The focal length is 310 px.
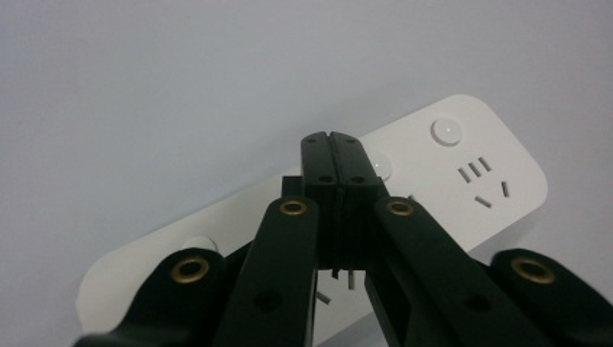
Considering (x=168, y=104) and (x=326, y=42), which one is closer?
(x=168, y=104)

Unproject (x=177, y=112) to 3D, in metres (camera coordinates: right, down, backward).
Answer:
(-0.075, -0.036, -0.182)

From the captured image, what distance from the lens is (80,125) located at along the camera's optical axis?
0.175 m

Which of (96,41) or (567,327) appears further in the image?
(96,41)

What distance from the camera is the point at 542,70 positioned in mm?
215

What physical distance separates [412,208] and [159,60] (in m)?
0.186

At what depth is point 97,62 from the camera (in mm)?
192

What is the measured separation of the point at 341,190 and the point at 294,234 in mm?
22

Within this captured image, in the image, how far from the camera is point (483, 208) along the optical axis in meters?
0.138

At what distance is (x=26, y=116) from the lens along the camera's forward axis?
17.5 centimetres

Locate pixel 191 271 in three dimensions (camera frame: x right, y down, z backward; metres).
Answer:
(-0.022, 0.019, -0.060)

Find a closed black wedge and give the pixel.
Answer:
(334,155)

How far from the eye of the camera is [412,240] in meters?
0.065

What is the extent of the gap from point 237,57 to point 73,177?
116 millimetres

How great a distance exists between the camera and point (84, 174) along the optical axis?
0.538 feet

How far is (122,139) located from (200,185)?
5.3 cm

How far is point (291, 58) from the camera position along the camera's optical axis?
8.01 inches

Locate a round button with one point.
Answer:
(380, 168)

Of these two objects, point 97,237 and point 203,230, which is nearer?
point 203,230
